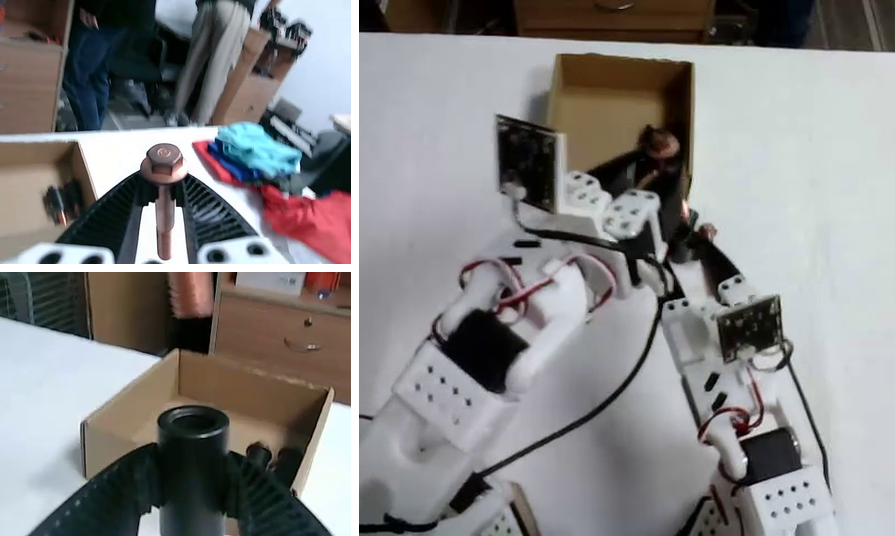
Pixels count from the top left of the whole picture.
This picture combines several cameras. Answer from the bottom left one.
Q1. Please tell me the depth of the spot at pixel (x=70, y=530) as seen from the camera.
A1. roughly 99 mm

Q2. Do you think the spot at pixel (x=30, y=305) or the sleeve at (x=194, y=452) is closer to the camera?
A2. the sleeve at (x=194, y=452)

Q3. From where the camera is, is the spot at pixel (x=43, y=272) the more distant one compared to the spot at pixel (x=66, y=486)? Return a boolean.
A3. true

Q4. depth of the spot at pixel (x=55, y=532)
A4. roughly 98 mm

